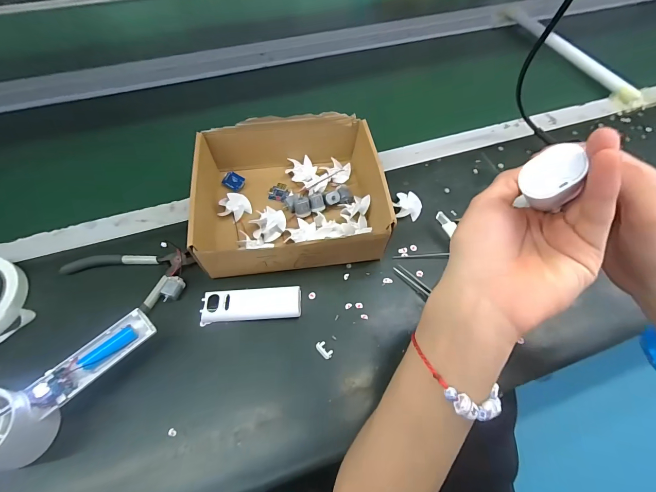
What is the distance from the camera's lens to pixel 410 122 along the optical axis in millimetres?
976

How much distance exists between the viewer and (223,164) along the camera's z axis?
43.8 centimetres

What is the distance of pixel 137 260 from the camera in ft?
1.23

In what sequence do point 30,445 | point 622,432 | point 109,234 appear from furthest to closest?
1. point 622,432
2. point 109,234
3. point 30,445

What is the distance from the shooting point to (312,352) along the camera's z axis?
1.074ft

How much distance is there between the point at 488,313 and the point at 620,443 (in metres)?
0.87

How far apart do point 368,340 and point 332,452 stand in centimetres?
10.6

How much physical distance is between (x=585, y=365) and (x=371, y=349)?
963 millimetres

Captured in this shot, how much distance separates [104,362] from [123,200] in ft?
1.11

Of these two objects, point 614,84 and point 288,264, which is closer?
point 288,264

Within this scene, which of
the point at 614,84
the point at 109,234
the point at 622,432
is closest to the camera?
the point at 109,234

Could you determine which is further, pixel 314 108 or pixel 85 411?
pixel 314 108

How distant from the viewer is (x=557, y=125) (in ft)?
1.68

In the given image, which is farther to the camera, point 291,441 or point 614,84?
point 614,84

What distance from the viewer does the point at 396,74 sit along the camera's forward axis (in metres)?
0.90

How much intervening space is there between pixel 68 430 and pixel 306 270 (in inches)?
10.43

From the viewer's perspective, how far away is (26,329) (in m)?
0.33

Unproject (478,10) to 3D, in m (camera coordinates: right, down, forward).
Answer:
(0.351, -0.550, 0.749)

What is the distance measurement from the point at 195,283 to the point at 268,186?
0.16 m

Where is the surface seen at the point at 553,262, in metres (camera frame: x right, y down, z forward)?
(0.131, 0.010, 0.186)

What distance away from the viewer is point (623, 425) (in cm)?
74.3

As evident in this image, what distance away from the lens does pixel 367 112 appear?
3.224 feet

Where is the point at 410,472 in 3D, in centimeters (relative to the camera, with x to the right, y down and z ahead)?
(5.6, 15.3, 21.7)
